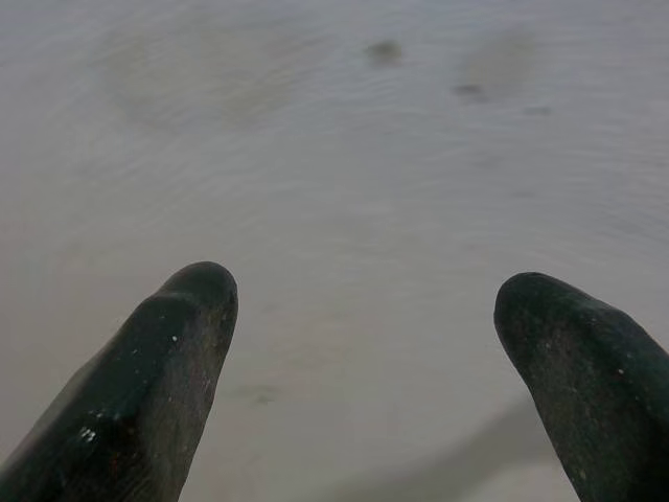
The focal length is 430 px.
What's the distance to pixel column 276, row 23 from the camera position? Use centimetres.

14.8

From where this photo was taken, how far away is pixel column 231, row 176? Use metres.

0.176

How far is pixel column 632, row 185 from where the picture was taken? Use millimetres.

175

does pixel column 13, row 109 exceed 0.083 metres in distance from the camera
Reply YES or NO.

YES.

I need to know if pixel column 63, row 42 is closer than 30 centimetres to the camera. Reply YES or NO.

YES.

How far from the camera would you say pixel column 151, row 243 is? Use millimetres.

191

